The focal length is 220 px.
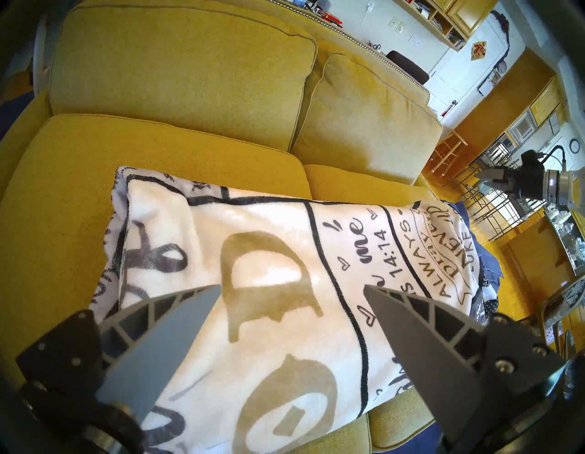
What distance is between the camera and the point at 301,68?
0.529 m

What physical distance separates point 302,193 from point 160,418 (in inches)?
17.36

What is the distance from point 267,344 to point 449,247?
0.439 m

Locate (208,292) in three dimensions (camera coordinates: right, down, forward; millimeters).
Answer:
(-38, 30, 99)

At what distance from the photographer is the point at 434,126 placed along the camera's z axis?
31.22 inches

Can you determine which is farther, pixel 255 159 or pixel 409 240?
pixel 255 159

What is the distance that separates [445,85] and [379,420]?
3.446 metres

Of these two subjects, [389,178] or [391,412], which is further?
[389,178]

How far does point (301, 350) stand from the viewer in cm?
22.4

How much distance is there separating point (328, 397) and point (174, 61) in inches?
24.81

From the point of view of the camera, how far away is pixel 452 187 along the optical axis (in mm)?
3294

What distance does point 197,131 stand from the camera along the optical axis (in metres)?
0.460

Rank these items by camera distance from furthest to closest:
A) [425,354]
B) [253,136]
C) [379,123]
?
1. [379,123]
2. [253,136]
3. [425,354]

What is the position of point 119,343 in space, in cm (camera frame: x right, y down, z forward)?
(-5.5, 3.7, 6.0)

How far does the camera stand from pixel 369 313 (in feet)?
0.991

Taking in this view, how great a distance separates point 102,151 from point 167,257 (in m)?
0.271

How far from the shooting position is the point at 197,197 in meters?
0.284

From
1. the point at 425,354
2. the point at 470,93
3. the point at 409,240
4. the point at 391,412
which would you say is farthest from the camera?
the point at 470,93

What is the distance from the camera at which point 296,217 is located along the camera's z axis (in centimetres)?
33.6

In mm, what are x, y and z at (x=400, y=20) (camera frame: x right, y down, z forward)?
(1034, -1980, 1695)

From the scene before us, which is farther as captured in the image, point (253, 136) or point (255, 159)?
point (253, 136)

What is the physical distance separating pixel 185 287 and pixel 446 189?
3.840m

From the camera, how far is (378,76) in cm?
63.1
